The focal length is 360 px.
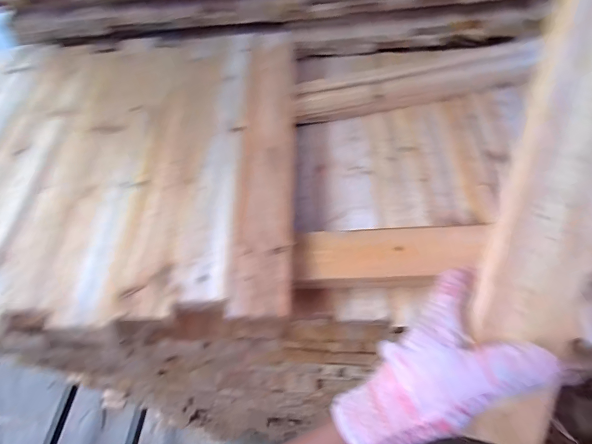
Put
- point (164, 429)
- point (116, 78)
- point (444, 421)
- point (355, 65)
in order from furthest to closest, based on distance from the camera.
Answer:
1. point (164, 429)
2. point (355, 65)
3. point (116, 78)
4. point (444, 421)

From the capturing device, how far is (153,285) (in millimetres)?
379

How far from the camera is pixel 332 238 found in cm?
44.7

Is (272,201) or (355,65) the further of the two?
(355,65)

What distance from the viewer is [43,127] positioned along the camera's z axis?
519 millimetres

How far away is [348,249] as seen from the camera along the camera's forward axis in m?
0.437

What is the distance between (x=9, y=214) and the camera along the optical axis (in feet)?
1.442

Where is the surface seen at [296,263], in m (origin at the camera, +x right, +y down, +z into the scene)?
(0.000, 0.050, 0.428)

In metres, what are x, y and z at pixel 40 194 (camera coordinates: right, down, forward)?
(-0.332, -0.035, 0.454)

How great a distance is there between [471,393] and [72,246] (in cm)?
42.3

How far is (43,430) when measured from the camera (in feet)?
5.332

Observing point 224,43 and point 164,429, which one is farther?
point 164,429

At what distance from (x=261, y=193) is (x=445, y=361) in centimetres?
27.7

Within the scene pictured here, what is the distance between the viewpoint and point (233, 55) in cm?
59.0

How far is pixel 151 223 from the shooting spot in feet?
1.389

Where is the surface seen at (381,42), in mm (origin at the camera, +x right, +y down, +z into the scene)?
(147, -311, 624)

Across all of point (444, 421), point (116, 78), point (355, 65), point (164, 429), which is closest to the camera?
point (444, 421)

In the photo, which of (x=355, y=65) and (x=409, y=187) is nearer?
(x=409, y=187)

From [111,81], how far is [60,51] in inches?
5.64

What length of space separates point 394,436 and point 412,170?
0.359m

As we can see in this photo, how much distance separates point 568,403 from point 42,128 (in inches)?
40.42

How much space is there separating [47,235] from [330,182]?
36.9cm

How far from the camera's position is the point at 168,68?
0.595 m
